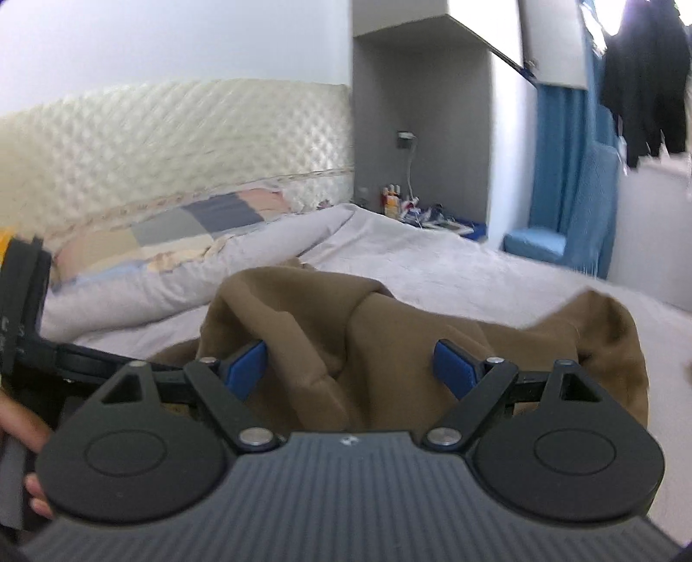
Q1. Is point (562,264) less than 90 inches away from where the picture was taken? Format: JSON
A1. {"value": true}

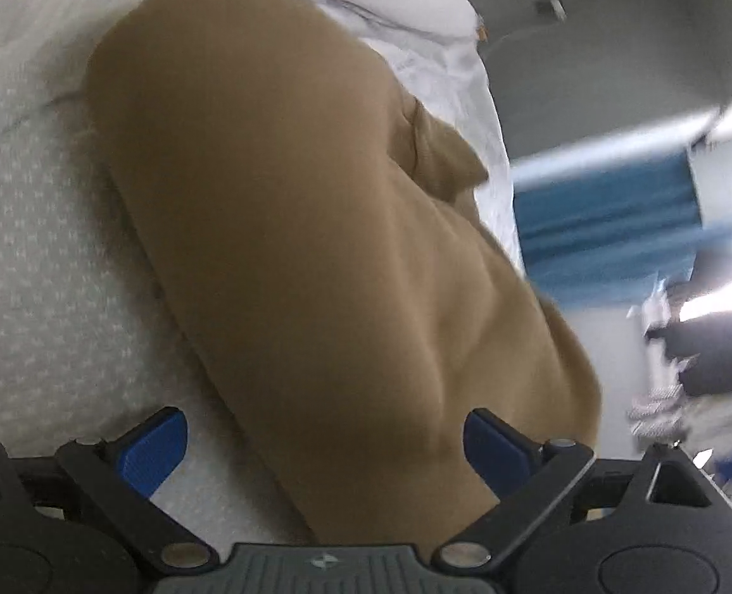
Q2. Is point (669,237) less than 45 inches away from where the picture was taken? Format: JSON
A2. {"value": false}

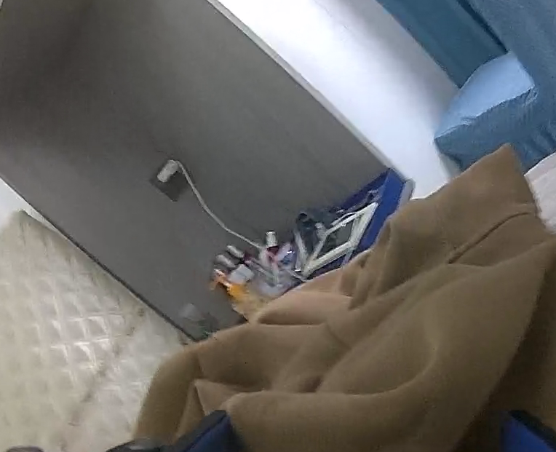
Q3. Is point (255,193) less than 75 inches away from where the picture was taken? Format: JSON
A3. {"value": true}

